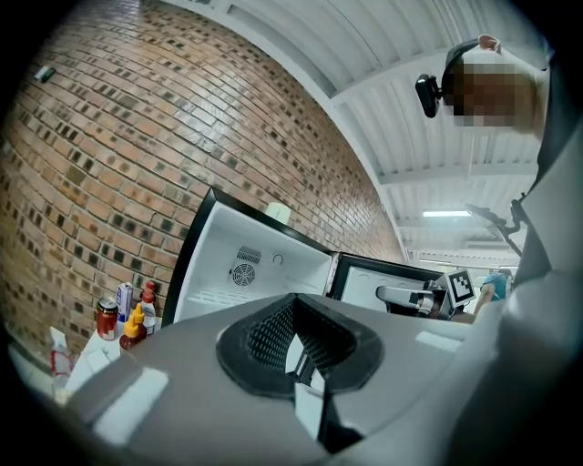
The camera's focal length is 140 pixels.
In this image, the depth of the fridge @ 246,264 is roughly 467 mm.
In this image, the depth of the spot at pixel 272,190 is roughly 704 mm.
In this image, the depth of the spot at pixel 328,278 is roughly 418 mm.
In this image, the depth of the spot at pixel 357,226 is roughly 1357 mm.
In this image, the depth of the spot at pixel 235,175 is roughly 573 mm.
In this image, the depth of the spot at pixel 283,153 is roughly 738 mm.
